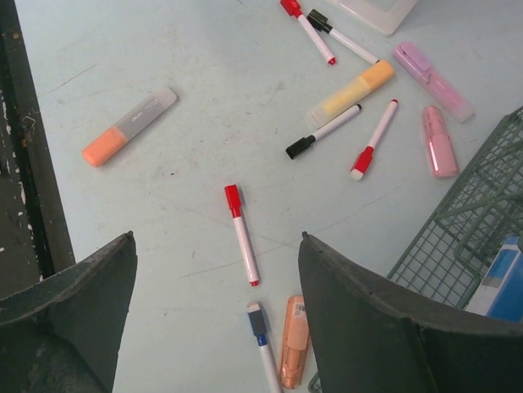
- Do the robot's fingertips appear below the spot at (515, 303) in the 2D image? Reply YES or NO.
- NO.
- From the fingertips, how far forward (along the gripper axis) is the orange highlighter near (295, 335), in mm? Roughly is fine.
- 37 mm.
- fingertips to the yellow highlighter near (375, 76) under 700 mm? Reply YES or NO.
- YES.
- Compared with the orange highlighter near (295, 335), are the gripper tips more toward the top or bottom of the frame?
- Top.
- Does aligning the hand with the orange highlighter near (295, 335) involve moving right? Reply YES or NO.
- YES.
